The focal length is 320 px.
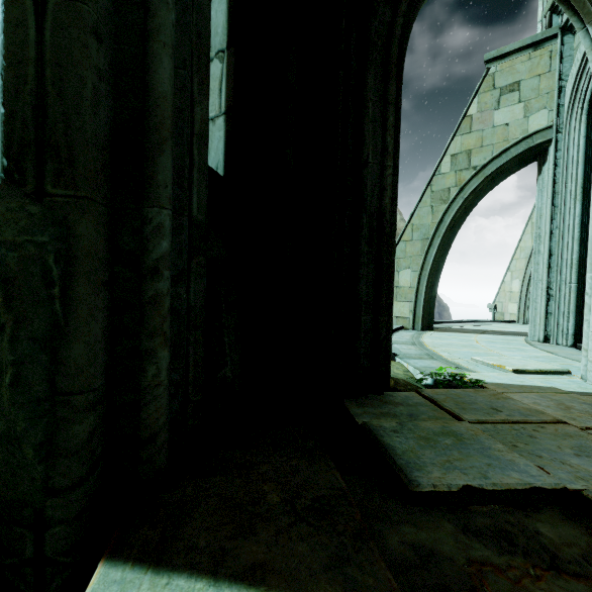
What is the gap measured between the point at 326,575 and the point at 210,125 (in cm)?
274

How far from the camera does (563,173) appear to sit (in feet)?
22.4

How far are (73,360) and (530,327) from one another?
8.72 m

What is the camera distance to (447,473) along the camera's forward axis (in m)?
1.67

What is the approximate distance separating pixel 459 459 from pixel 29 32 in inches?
103

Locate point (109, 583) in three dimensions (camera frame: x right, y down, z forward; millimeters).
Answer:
(-497, 766, 830)

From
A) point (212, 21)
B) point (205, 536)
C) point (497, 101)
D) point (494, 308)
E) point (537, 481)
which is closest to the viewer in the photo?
point (205, 536)

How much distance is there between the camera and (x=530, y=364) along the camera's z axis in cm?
446

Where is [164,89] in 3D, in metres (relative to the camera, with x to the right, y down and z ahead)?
(-0.50, -0.79, 1.23)

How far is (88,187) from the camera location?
108 centimetres

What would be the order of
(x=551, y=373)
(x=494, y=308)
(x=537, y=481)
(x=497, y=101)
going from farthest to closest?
(x=494, y=308)
(x=497, y=101)
(x=551, y=373)
(x=537, y=481)

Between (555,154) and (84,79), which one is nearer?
(84,79)

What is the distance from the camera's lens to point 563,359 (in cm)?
530

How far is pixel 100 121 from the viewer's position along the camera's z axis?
3.73 feet

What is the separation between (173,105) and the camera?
1.29 m

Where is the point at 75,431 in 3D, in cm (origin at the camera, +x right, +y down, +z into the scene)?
(-75, 47, 107)

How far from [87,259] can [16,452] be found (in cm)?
67

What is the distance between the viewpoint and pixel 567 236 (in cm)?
675

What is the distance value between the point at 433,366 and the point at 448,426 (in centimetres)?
232

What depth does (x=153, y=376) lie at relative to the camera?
48.7 inches

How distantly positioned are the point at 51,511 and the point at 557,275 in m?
8.58

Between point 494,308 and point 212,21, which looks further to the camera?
point 494,308

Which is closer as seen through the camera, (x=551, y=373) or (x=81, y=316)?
(x=81, y=316)
